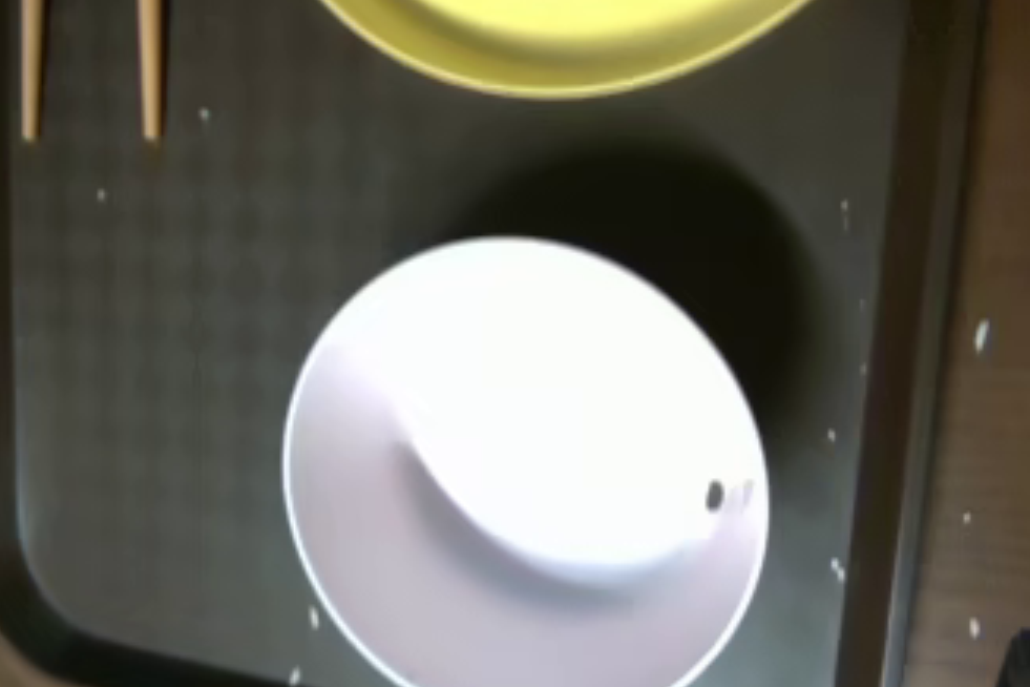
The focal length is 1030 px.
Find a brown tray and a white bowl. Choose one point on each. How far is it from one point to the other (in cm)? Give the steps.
Brown tray: pixel (162, 266), depth ≈ 32.3 cm
White bowl: pixel (527, 477), depth ≈ 28.8 cm
Difference across the image ≈ 12.9 cm
Depth difference = 32.3 − 28.8 = 3.5 cm
Straight-line distance = √(difference across the image² + depth difference²) = √(12.9² + 3.5²) = 13.4 cm
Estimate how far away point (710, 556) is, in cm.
26.2
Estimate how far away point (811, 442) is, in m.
0.263
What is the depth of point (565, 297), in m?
0.270
